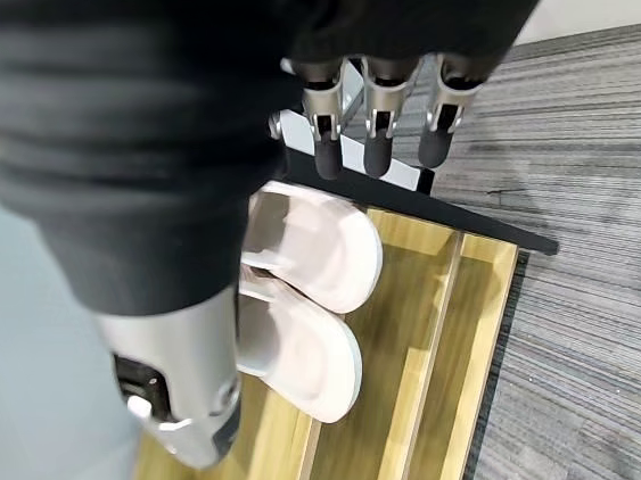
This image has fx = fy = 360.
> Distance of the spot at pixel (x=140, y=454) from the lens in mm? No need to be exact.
454 mm.
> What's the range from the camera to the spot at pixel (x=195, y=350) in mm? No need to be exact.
61 mm.
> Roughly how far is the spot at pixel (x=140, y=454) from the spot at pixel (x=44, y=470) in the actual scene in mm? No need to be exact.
102 mm.
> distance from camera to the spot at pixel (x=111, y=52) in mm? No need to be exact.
41 mm.
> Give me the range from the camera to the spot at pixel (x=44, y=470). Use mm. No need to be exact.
393 mm.
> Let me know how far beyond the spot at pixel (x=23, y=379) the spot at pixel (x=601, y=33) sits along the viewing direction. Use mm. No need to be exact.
237 mm.
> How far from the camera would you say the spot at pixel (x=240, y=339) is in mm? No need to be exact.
371 mm.
